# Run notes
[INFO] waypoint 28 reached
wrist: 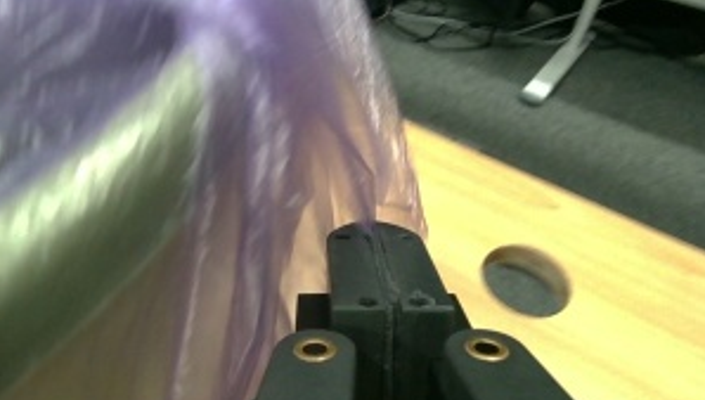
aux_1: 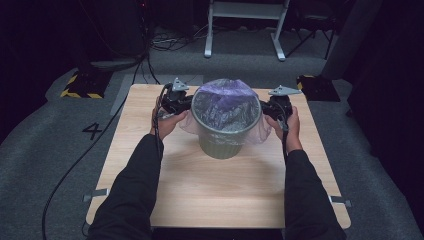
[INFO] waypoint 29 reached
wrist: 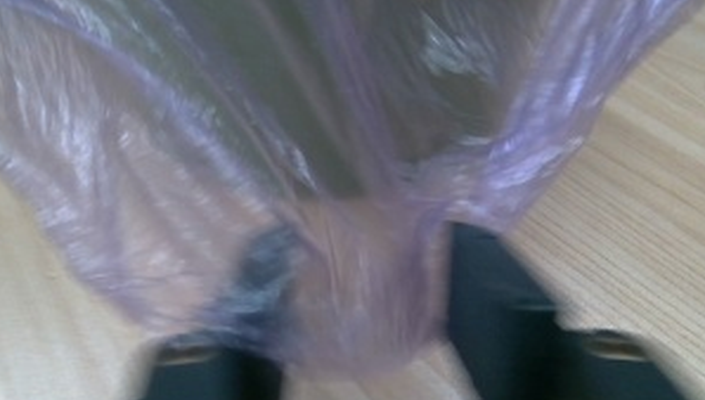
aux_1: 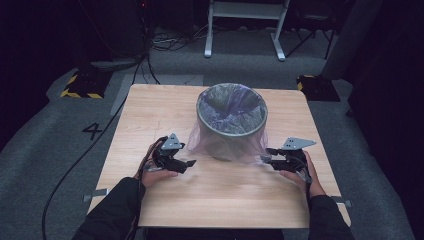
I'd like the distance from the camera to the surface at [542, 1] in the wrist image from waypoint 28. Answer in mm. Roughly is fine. The camera depth at the surface at [542, 1] in the wrist image from waypoint 28 is 1787 mm.
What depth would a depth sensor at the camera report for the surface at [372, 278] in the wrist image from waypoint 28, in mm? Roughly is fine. The surface at [372, 278] in the wrist image from waypoint 28 has a depth from the camera of 90 mm.
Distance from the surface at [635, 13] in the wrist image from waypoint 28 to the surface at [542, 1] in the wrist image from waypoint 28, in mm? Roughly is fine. In the real scene, the surface at [542, 1] in the wrist image from waypoint 28 and the surface at [635, 13] in the wrist image from waypoint 28 are separated by 307 mm, point to point.
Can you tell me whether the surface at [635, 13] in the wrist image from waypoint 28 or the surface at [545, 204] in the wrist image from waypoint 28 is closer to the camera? Between the surface at [635, 13] in the wrist image from waypoint 28 and the surface at [545, 204] in the wrist image from waypoint 28, the one more in the foreground is the surface at [545, 204] in the wrist image from waypoint 28.
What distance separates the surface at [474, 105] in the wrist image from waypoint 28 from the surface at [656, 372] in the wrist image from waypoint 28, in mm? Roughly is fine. The distance from the surface at [474, 105] in the wrist image from waypoint 28 to the surface at [656, 372] in the wrist image from waypoint 28 is 1333 mm.
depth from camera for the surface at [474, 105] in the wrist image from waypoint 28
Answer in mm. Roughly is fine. The camera depth at the surface at [474, 105] in the wrist image from waypoint 28 is 1528 mm.
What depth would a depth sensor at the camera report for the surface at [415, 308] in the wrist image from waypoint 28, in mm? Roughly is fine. The z-distance from the camera to the surface at [415, 308] in the wrist image from waypoint 28 is 80 mm.
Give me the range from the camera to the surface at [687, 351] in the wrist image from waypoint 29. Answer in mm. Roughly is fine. The surface at [687, 351] in the wrist image from waypoint 29 appears at a camera distance of 151 mm.
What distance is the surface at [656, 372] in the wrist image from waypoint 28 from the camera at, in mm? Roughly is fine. Measured from the camera, the surface at [656, 372] in the wrist image from waypoint 28 is 260 mm away.
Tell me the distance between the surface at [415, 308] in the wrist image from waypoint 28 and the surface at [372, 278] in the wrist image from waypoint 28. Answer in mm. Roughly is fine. The Euclidean distance from the surface at [415, 308] in the wrist image from waypoint 28 to the surface at [372, 278] in the wrist image from waypoint 28 measures 12 mm.
